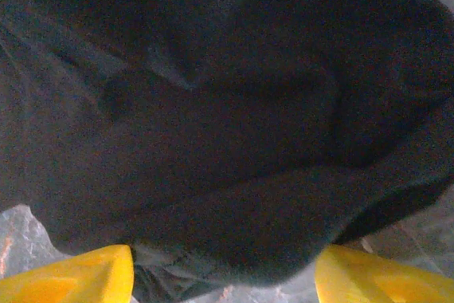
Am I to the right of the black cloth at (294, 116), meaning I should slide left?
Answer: no
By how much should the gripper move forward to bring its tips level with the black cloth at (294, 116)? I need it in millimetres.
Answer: 7
